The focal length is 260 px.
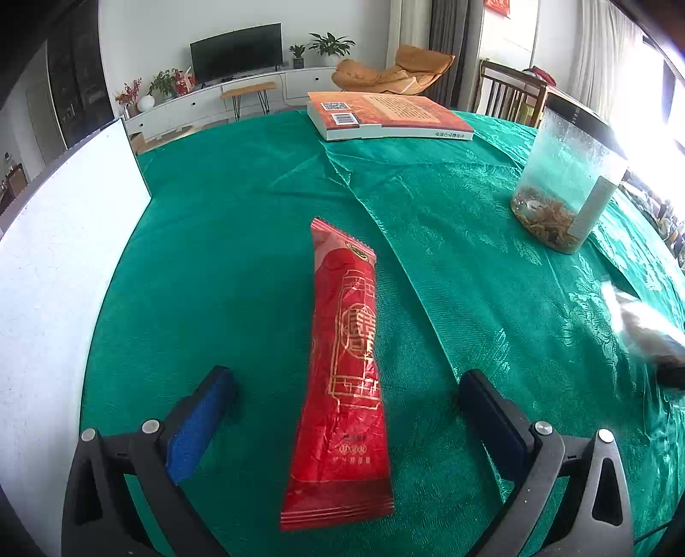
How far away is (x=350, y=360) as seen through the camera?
87mm

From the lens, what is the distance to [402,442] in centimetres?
9.5

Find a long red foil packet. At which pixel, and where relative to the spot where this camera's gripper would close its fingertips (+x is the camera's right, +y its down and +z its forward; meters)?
(344,377), offset (0.000, -0.007, -0.047)

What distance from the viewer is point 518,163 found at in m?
0.266

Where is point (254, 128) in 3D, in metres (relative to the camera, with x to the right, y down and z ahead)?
(-0.126, -0.227, 0.296)

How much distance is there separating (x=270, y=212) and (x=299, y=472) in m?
0.164

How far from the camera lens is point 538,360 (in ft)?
0.375

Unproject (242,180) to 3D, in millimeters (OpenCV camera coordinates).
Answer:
(-93, -102, 209)

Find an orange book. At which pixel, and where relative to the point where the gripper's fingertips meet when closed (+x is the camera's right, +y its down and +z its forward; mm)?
(385,116), offset (48, -251, 137)

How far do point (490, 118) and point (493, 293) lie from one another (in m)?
0.518

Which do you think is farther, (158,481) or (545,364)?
(545,364)

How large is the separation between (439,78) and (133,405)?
2.817 metres

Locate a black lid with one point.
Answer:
(585, 120)

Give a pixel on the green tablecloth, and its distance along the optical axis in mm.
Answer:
[239, 257], 153 mm

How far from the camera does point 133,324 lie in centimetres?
12.2

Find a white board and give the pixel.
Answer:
(64, 257)

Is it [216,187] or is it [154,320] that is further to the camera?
[216,187]

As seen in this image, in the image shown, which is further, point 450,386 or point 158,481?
point 450,386

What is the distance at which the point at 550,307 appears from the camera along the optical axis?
0.442 feet

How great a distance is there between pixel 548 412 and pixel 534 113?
2.183 metres

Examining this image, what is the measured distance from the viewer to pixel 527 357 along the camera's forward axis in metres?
0.116

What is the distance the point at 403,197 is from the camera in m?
0.193
